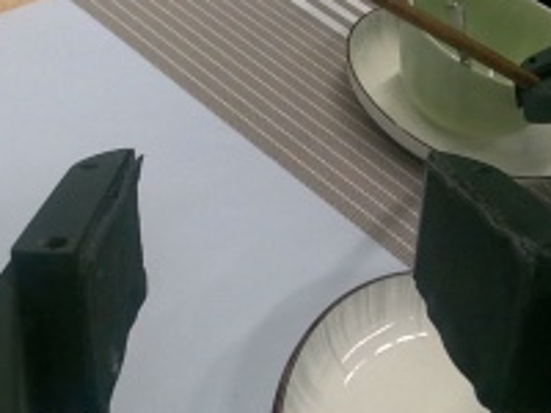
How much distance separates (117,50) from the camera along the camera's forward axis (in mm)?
397

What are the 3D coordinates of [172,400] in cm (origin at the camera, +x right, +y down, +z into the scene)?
(-4.5, 8.4, 25.6)

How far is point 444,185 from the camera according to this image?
0.099 m

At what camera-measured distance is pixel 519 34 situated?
0.429 metres

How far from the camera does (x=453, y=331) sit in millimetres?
96

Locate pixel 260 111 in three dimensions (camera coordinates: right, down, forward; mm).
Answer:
(-11, -62, 392)

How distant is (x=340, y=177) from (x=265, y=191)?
5.1cm

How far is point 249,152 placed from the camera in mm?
364

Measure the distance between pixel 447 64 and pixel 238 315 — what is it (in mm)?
193

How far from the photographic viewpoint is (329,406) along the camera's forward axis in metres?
0.253

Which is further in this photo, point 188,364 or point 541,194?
point 541,194

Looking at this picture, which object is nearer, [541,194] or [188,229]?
[188,229]

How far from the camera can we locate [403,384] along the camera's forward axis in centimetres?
27.5

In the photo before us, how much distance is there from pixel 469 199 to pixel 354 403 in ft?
0.622

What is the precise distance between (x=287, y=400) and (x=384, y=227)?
149 mm

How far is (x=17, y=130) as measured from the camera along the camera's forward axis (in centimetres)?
33.2

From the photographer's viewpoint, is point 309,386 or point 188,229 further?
point 188,229

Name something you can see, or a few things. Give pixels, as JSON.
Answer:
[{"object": "saucer", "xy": [387, 89]}]
